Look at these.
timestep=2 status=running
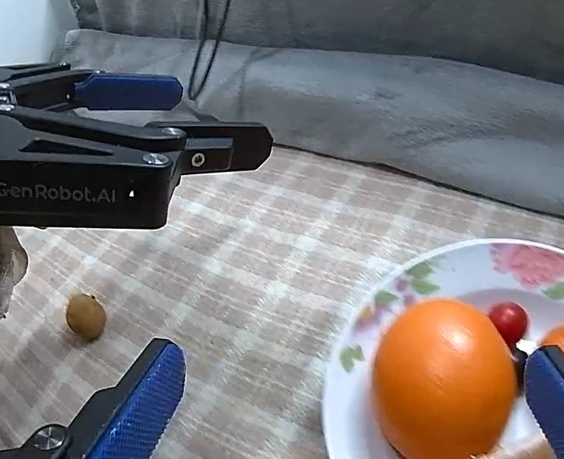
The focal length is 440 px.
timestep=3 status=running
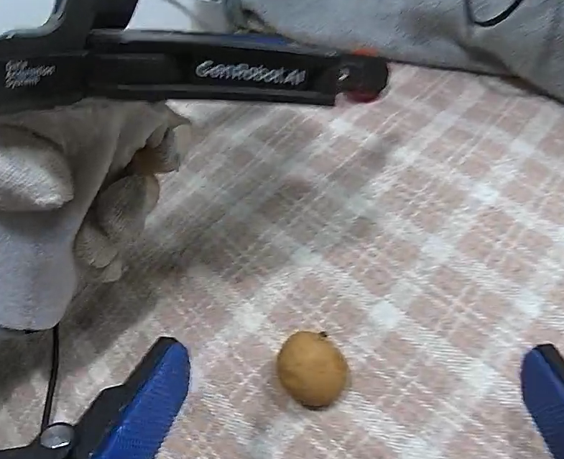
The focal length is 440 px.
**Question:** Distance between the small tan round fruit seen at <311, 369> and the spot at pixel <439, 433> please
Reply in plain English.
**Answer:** Estimated: 55 millimetres.

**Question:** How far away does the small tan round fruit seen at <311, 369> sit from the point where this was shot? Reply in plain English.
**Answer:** Approximately 157 millimetres.

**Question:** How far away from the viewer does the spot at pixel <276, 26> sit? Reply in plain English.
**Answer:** I'd say 324 millimetres.

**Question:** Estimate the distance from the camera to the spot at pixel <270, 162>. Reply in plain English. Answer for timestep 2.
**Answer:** Depth: 355 millimetres.

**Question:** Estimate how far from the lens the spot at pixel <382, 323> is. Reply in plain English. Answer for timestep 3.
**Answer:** Looks like 181 millimetres.

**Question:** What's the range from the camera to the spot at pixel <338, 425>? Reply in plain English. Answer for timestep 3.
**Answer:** 161 millimetres from the camera.

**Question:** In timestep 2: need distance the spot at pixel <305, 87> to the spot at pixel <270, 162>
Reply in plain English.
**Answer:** approx 67 millimetres

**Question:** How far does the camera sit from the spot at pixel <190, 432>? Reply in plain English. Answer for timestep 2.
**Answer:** 217 millimetres.

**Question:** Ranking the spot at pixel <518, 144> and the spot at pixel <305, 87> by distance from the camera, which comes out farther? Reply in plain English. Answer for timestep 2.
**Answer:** The spot at pixel <305, 87> sits farther back.

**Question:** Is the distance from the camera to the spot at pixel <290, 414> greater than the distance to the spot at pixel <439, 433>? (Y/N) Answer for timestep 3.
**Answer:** Y

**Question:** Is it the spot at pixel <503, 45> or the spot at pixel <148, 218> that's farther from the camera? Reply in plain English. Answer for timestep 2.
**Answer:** That's the spot at pixel <503, 45>.

